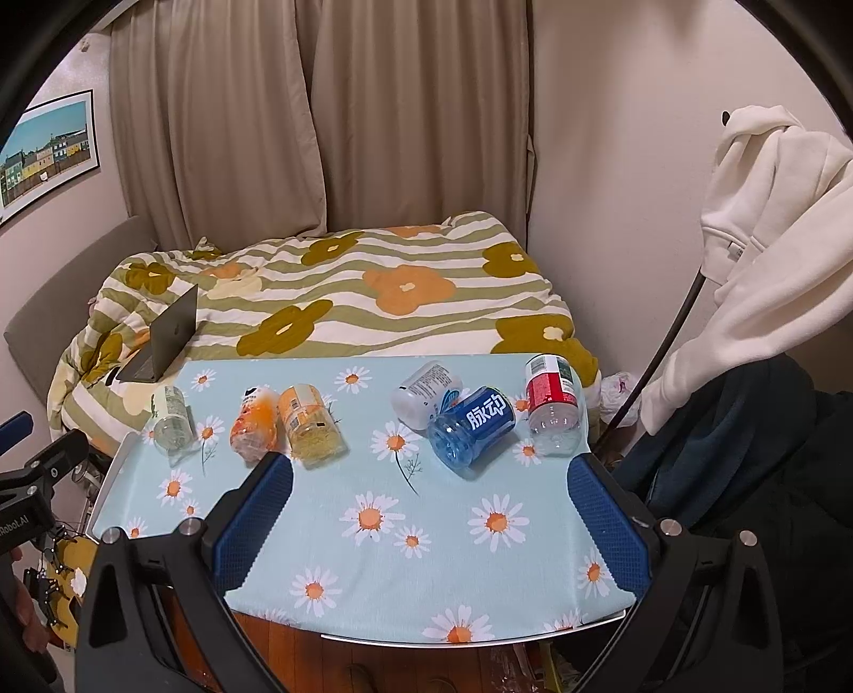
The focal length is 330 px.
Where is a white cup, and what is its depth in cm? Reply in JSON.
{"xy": [424, 395], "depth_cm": 37.7}
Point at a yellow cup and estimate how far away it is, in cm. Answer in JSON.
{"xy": [312, 421], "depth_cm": 34.6}
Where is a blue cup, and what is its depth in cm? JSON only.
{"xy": [472, 427], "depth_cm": 33.8}
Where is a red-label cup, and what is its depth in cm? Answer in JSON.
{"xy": [552, 403], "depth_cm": 35.8}
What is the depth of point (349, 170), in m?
1.34
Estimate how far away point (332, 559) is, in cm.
28.2
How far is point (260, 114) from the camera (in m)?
1.01
